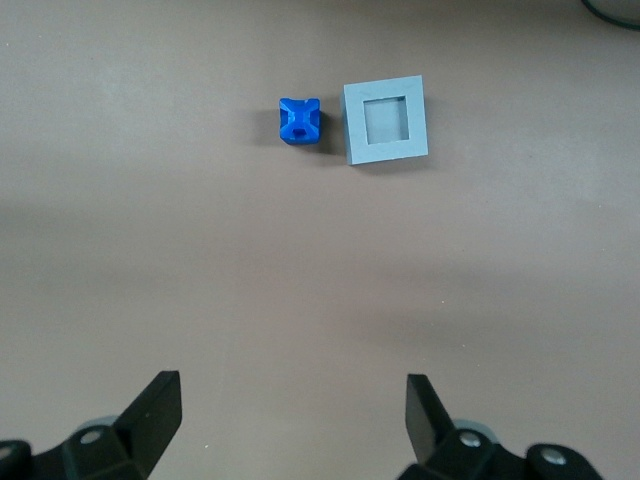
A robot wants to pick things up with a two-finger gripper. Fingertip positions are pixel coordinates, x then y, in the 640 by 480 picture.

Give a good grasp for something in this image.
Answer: [[273, 121], [327, 122]]

